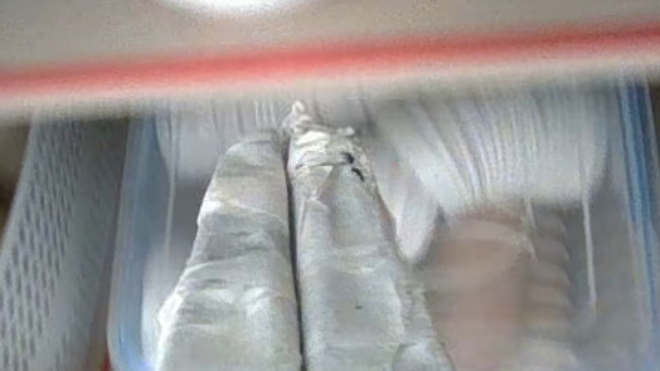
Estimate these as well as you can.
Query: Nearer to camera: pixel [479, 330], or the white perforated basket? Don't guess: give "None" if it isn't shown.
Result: pixel [479, 330]
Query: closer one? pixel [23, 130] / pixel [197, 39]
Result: pixel [197, 39]
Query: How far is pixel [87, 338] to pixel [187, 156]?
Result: 22.7 centimeters
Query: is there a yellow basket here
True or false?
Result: false
